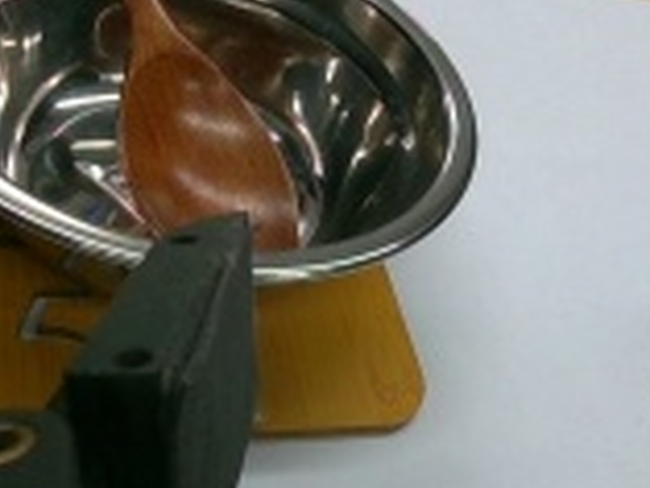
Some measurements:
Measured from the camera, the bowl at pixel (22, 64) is 23 cm away.
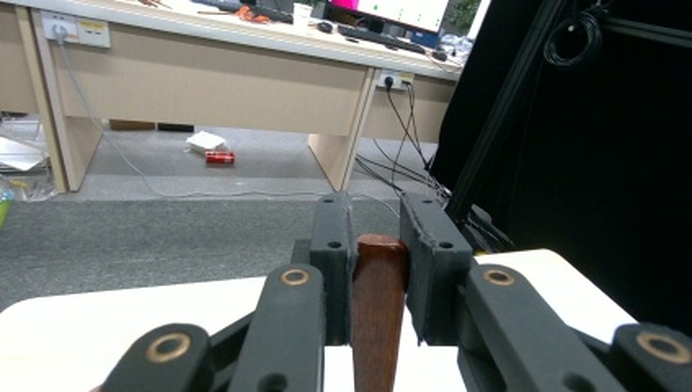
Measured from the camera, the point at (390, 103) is 171 cm away.
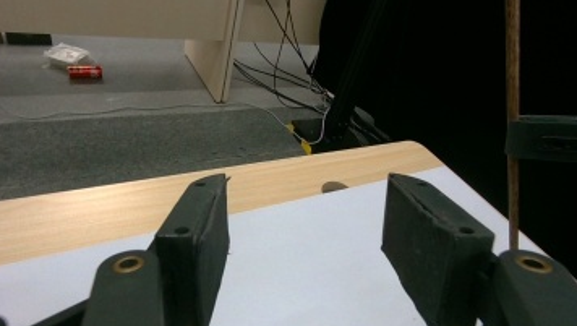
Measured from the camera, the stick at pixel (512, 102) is 23 cm away.
